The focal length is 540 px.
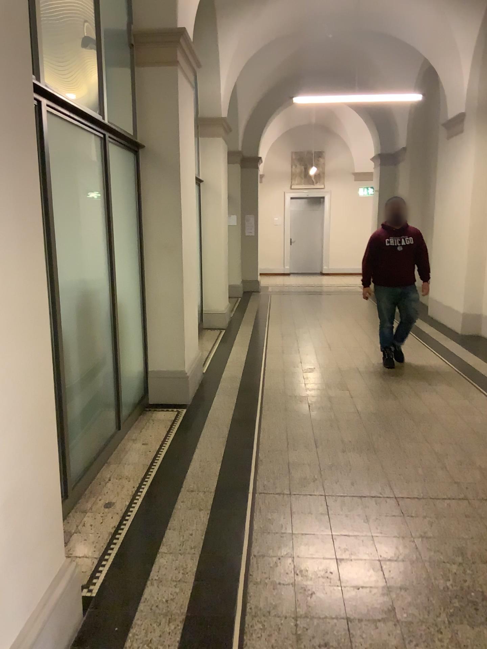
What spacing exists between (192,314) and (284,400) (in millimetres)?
1107

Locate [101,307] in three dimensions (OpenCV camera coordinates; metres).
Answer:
(-0.93, -0.07, 3.57)

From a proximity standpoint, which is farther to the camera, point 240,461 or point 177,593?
point 240,461

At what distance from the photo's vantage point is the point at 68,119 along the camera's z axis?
9.47 feet

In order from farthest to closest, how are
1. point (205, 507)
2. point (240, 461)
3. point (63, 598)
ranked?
point (240, 461) > point (205, 507) > point (63, 598)

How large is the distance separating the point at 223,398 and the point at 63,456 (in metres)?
2.84

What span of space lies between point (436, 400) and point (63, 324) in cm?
334

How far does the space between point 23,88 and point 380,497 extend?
8.82 ft

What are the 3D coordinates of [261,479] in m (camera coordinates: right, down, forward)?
(0.12, 1.00, 3.32)

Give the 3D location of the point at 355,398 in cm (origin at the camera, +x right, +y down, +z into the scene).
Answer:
(101, 72, 482)

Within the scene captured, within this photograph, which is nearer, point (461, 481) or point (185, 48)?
point (461, 481)

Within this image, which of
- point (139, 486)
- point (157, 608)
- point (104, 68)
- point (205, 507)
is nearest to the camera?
point (157, 608)

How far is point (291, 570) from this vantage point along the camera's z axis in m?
2.44

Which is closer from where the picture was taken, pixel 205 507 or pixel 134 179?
pixel 205 507

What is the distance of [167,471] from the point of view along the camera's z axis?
11.3 feet

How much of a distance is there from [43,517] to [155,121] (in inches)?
133

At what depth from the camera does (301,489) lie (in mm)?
3186

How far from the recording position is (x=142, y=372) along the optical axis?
4.75m

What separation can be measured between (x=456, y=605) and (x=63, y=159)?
9.21ft

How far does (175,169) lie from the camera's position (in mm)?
4434

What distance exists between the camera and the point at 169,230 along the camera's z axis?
450cm

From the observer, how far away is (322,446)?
12.4ft

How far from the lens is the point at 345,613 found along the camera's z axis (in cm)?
218
